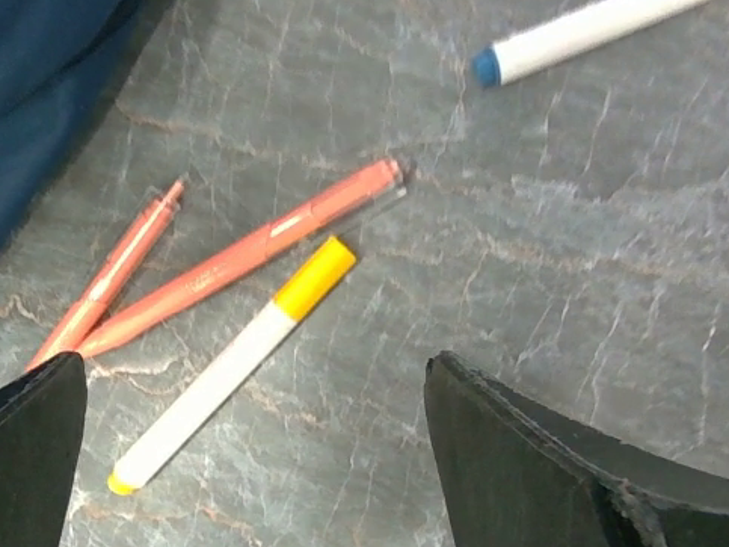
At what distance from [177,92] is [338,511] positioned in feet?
0.542

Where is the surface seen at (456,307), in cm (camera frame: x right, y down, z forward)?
(3.0, 1.1, 22.4)

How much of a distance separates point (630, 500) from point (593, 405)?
0.152 metres

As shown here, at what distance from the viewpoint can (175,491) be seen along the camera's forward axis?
233mm

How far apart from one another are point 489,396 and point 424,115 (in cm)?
13.7

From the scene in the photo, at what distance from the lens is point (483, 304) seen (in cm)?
22.4

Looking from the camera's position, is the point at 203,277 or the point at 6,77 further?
the point at 203,277

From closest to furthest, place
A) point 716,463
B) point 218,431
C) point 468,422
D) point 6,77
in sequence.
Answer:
point 468,422 → point 6,77 → point 716,463 → point 218,431

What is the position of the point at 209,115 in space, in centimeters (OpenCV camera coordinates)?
(-5.9, -6.0, 24.2)

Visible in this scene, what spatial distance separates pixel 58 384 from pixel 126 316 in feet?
0.385

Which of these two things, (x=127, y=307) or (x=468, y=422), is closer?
(x=468, y=422)

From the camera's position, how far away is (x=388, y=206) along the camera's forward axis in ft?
0.755

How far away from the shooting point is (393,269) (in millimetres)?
228

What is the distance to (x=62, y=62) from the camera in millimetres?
207

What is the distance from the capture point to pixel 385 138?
0.761 feet

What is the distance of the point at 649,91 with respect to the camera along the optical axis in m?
0.222

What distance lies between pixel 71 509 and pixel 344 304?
134mm

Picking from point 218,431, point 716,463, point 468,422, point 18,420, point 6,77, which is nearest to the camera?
point 18,420

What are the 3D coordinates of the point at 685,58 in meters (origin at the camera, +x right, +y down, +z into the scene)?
(0.098, -0.067, 0.221)

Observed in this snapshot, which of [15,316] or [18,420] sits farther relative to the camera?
[15,316]

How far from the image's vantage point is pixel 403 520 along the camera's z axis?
22.2 cm

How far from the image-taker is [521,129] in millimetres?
226

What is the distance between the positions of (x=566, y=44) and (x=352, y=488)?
16.2 centimetres
